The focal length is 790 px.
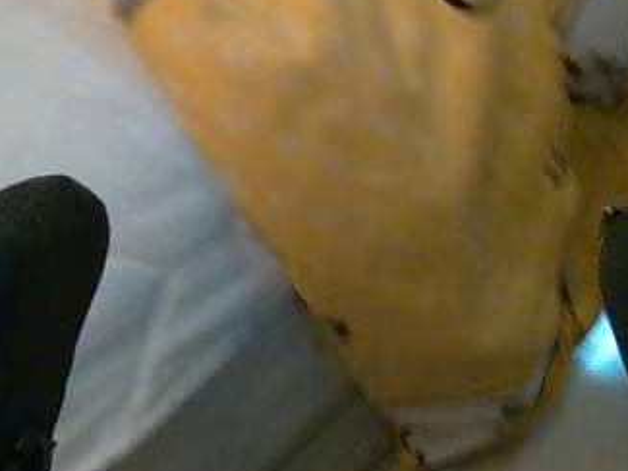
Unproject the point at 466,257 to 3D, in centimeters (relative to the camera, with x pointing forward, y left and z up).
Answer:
(44.9, -8.5, -1.2)

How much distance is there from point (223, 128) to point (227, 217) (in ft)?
0.138

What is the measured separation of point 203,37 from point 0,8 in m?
0.110

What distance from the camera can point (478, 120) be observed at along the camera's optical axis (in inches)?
15.81

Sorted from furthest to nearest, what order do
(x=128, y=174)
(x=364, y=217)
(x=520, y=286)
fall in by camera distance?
(x=520, y=286), (x=364, y=217), (x=128, y=174)

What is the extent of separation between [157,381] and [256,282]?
0.064 m

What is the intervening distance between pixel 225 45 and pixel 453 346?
25.3cm

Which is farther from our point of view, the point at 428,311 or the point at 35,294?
the point at 428,311

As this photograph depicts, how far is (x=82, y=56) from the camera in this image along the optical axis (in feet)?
1.154

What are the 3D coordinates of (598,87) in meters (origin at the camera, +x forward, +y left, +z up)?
(0.496, -0.178, 0.093)

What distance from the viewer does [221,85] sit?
13.27 inches

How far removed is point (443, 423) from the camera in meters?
0.625

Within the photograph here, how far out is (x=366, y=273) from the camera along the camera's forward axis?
1.340 feet

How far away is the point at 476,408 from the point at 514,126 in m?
0.256

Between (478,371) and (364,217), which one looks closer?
(364,217)

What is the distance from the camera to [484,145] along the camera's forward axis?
1.358 feet

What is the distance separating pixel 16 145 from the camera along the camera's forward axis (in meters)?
0.334

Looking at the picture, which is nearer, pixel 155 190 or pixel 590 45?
pixel 155 190

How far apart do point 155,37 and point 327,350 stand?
0.790ft

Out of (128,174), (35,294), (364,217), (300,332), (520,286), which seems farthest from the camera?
(520,286)

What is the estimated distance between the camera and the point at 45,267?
8.1cm

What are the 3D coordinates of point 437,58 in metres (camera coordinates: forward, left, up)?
(0.380, -0.060, 0.085)

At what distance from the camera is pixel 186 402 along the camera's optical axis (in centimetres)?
40.0
